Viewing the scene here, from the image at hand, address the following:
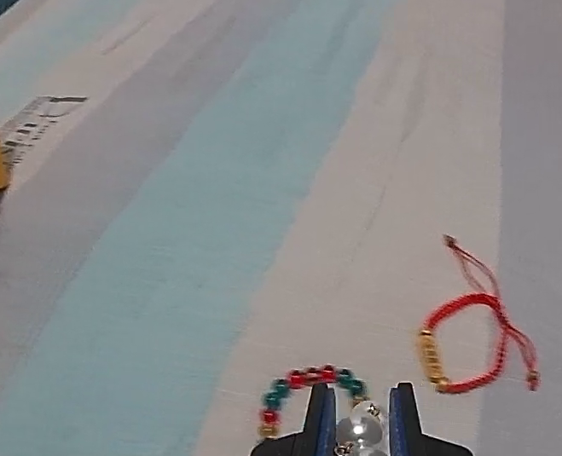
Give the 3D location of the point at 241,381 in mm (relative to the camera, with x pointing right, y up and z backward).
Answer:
(-24, -88, -295)

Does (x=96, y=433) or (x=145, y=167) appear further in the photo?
(x=145, y=167)

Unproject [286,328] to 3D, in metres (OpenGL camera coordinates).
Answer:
(0.003, -0.061, -0.318)

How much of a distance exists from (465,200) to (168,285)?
0.227 m

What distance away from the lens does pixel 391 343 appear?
0.298 metres

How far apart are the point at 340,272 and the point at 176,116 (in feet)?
0.922

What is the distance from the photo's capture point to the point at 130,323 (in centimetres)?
33.9

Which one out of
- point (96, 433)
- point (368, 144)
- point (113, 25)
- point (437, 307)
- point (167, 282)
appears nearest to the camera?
point (96, 433)

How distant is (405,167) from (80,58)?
0.532 m

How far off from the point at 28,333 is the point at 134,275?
0.092 meters

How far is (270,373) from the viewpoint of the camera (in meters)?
0.296

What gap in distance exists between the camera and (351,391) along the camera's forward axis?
278 mm

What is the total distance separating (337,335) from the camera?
0.309m

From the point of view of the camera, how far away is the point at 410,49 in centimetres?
57.3

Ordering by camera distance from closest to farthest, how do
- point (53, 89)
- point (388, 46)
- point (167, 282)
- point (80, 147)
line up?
point (167, 282), point (80, 147), point (388, 46), point (53, 89)

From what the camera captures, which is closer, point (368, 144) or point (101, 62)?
point (368, 144)

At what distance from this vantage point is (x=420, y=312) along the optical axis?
310 millimetres

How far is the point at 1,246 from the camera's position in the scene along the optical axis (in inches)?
16.65

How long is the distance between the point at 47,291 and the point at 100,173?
14.2 cm

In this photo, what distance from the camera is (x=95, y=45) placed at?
730 millimetres

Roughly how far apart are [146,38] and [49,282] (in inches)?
18.04

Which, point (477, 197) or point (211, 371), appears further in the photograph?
point (477, 197)

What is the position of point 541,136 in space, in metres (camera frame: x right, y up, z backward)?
(0.234, 0.088, -0.432)
